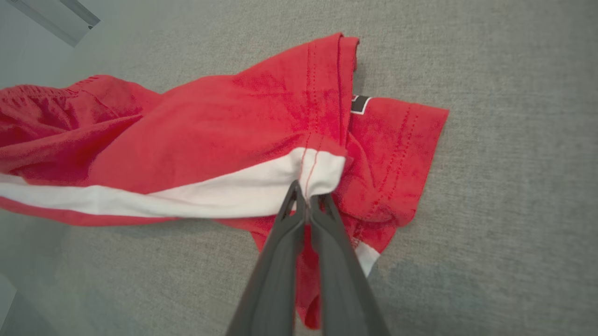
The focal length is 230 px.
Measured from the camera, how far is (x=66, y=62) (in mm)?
395

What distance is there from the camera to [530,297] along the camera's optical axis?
8.9 cm

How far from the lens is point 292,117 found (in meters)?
0.13

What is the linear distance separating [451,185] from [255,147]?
0.10 metres

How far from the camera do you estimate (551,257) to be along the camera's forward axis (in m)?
0.09

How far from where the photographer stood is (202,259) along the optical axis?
14.9cm

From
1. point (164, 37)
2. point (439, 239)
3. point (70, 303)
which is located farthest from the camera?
point (164, 37)

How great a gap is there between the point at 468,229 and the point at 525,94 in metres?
0.08

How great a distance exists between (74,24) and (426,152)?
1.21 meters

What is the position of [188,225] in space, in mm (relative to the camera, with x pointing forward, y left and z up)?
(160, 76, -40)

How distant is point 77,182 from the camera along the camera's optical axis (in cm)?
15.2

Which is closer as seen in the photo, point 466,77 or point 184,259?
point 466,77

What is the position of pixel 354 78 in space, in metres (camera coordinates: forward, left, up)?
(0.150, -0.037, 0.059)

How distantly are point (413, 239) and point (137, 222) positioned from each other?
0.16m

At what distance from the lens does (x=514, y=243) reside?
3.79 inches

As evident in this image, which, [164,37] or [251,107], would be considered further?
[164,37]

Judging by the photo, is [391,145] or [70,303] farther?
[70,303]

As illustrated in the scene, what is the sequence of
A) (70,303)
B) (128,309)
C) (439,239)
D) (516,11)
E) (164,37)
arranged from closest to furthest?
(439,239) → (516,11) → (128,309) → (70,303) → (164,37)

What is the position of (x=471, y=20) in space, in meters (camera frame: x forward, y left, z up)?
(0.138, -0.108, 0.092)

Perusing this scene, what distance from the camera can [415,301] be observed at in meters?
0.10

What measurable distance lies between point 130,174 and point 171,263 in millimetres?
66

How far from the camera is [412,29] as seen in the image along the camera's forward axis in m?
0.15

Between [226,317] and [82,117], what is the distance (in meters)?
0.17
